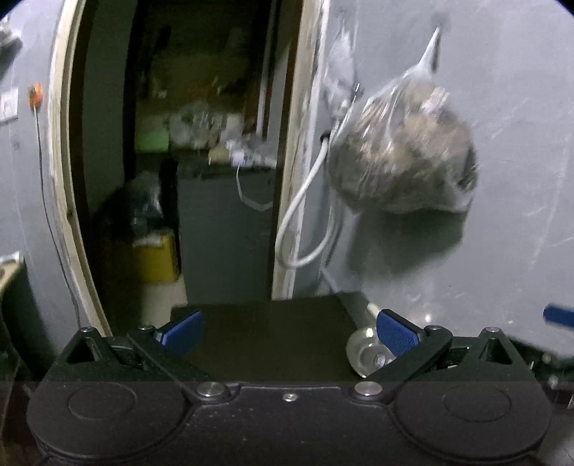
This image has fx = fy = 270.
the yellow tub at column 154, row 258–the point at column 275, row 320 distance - 131.3 cm
